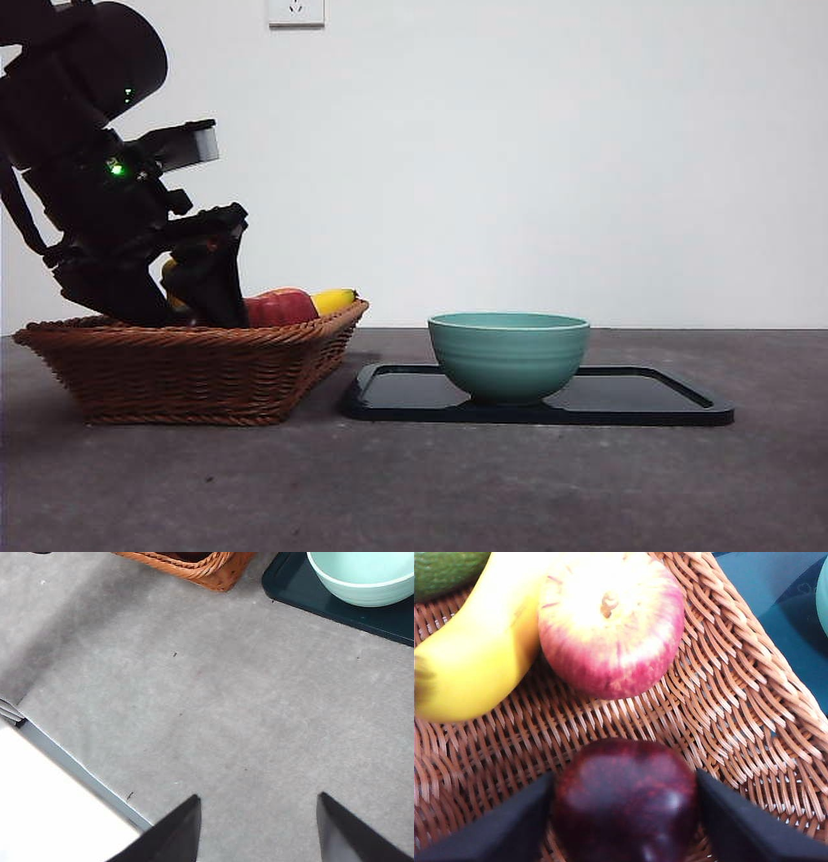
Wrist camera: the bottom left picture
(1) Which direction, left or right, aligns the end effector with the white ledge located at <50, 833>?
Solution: left
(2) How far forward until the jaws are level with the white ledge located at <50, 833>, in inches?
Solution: 8.0 inches
